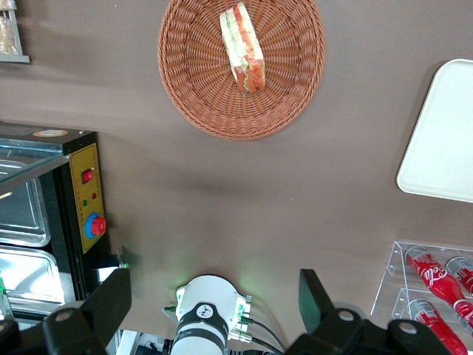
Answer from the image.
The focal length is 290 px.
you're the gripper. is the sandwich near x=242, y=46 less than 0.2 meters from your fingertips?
no
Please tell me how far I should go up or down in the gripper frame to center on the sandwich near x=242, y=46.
0.213 meters up
